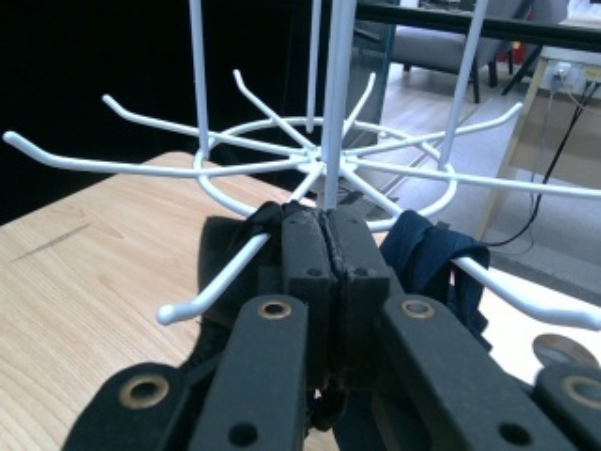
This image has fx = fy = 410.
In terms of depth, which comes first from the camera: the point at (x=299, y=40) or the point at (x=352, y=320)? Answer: the point at (x=352, y=320)
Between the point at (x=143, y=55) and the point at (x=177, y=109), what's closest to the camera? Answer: the point at (x=143, y=55)
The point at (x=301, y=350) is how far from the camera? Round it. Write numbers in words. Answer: six centimetres
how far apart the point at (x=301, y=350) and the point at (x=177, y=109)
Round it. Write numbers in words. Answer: one hundred forty-seven centimetres
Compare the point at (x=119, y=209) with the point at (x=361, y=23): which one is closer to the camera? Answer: the point at (x=119, y=209)
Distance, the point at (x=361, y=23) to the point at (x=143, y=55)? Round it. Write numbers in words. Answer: seventy-one centimetres
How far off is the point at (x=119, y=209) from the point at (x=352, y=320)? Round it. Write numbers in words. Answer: forty-seven centimetres
